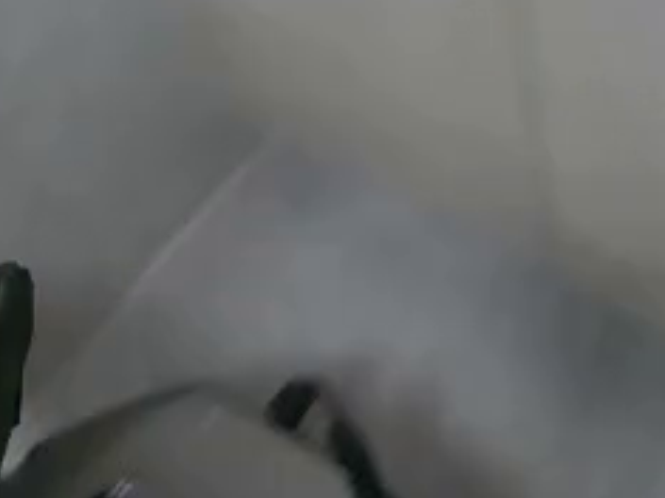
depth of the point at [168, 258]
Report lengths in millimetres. 1051 mm
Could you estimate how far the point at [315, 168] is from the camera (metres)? 1.021 m
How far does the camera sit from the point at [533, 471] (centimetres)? 79.7 cm
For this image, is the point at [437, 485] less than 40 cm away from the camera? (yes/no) no
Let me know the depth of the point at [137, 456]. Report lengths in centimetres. 69.0 cm
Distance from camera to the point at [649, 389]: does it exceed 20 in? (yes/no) yes
